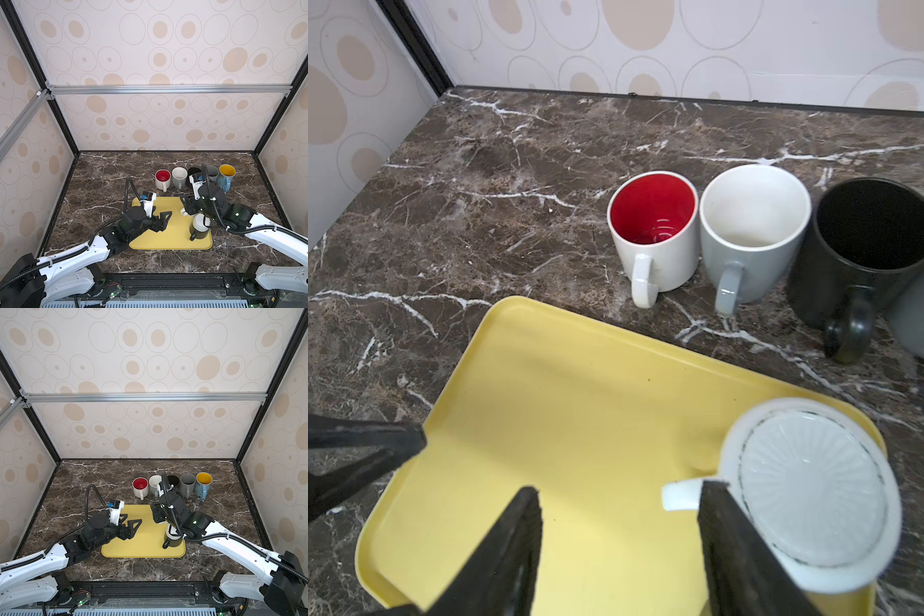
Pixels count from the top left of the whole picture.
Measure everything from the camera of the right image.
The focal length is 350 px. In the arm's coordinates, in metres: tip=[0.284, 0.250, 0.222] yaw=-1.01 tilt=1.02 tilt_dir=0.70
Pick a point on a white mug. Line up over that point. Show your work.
White mug: at (812, 491)
Going straight down, the gripper lands at: (668, 513)
Offset right in the picture: about 0.081 m
Offset up in the picture: about 0.008 m
Picture right, in the arm's axes = (cos(yaw), sin(yaw)) = (cos(-1.01), sin(-1.01)) = (0.532, -0.847)
Picture up, in the arm's axes = (-sin(yaw), cos(yaw)) = (0.847, 0.532)
Move = offset right * picture right + offset up * picture up = 0.081 * (0.532, -0.847) + 0.008 * (0.847, 0.532) = (0.050, -0.064) m
Goal = tip + move = (0.284, 0.250) + (0.050, -0.064) = (0.334, 0.186) m
Distance to move = sqrt(0.050^2 + (-0.064)^2) = 0.081 m
Lined up before the move (within 0.02 m)? 0.081 >= 0.02, so no
